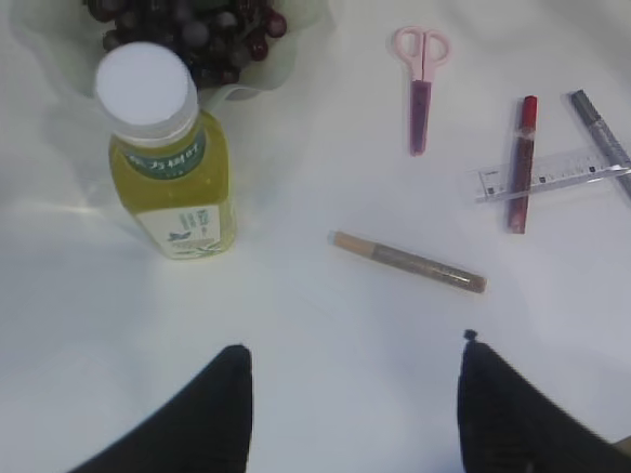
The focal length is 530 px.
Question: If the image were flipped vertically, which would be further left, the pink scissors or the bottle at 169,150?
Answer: the bottle

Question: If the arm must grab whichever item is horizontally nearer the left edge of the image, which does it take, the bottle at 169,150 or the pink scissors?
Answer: the bottle

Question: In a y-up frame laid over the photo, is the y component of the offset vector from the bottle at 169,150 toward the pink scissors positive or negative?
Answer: positive

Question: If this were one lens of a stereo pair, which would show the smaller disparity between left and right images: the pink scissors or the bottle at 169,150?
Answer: the pink scissors

